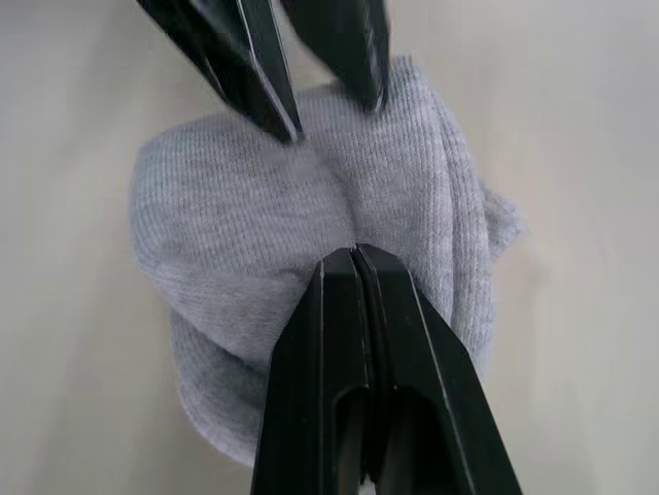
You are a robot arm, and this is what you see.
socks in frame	Yes.
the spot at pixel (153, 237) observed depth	9.3 centimetres.
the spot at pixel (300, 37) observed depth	9.7 centimetres.
